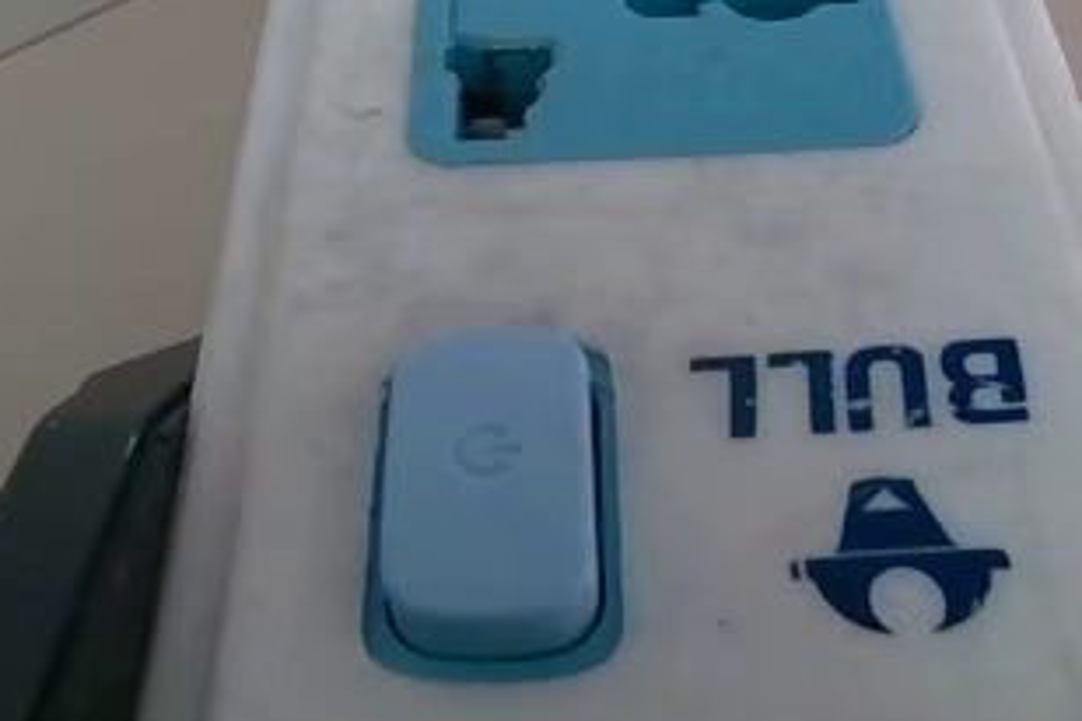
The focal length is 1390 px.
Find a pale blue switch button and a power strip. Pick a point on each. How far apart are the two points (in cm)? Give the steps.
Pale blue switch button: pixel (488, 523), depth ≈ 6.5 cm
Power strip: pixel (712, 603), depth ≈ 6.5 cm
Gap in the image plane ≈ 1.1 cm
Depth gap = 6.5 − 6.5 = 0.0 cm
Distance = √(gap in the image plane² + depth gap²) = √(1.1² + 0.0²) = 1.1 cm
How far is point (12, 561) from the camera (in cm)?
6.5
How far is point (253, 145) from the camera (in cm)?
8.5
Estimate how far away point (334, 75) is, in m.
0.087
